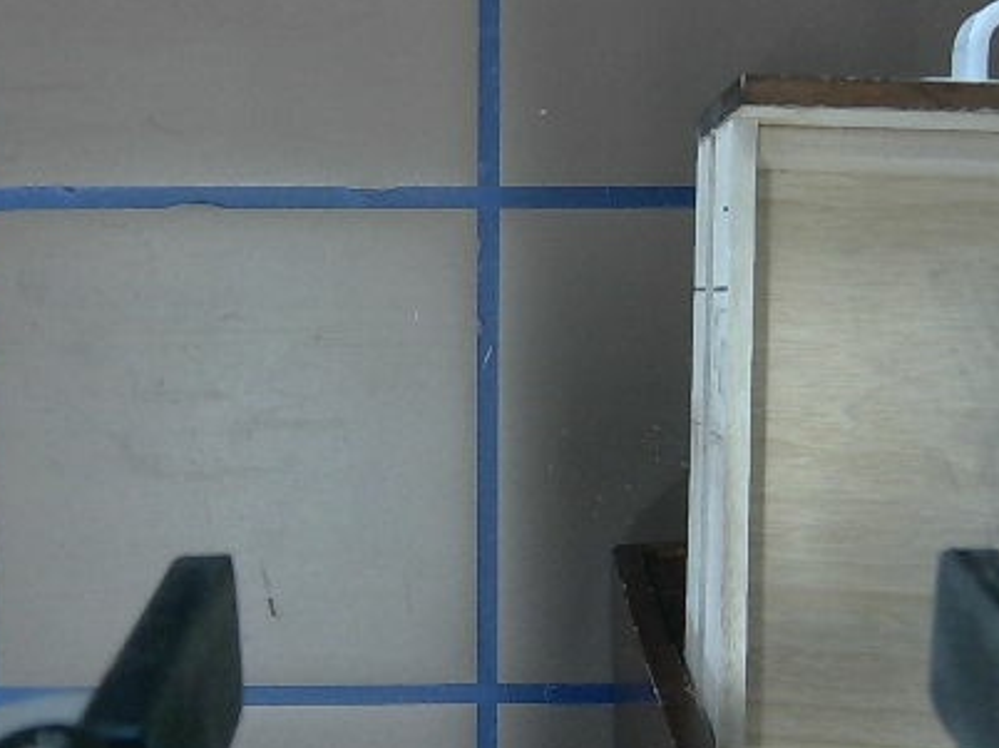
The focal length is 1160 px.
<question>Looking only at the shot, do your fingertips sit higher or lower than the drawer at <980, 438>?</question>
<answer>The fingertips are lower in the shot.</answer>
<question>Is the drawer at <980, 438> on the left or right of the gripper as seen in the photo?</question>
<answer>The drawer at <980, 438>? right.</answer>
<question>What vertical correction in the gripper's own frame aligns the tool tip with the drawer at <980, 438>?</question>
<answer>You'd move 7.1 cm down.</answer>
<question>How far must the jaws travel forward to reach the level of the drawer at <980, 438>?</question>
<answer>Approximately 25.6 cm.</answer>
